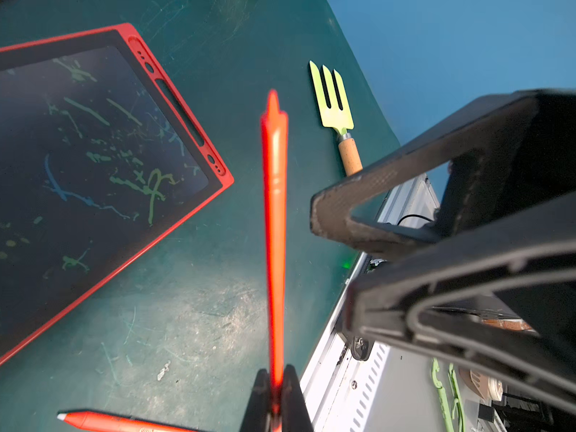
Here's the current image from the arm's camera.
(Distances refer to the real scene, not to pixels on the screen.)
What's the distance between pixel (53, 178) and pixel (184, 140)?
roughly 3.7 in

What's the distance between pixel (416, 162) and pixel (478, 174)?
roughly 0.8 in

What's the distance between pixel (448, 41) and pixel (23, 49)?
roughly 19.2 in

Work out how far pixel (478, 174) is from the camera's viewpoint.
roughly 3.6 in

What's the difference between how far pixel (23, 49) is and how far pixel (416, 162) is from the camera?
roughly 2.5 in

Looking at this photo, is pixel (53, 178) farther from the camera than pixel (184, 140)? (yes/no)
no

